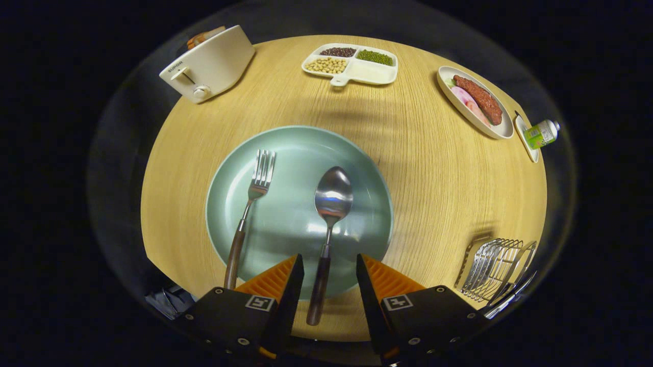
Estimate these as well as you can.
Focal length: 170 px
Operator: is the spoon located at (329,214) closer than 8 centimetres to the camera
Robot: Nope.
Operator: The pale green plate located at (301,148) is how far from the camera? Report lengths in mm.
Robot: 186 millimetres.
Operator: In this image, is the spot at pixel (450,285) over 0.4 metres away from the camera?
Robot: Nope.
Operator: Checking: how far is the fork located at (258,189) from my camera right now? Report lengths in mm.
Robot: 182 millimetres.
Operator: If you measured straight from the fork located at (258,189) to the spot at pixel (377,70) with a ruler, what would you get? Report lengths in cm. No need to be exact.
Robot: 28 centimetres.
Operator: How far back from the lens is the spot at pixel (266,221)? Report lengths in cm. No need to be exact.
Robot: 18 centimetres.
